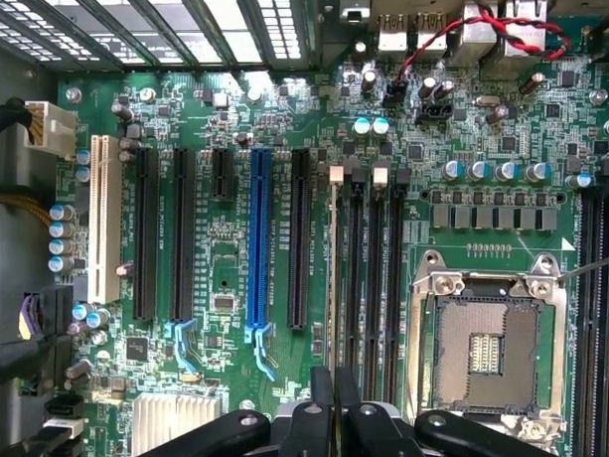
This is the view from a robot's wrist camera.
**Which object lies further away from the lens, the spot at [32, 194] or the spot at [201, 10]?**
The spot at [32, 194]

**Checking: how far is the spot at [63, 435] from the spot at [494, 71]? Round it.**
About 0.28 m

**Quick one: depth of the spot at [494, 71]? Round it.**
About 0.19 m

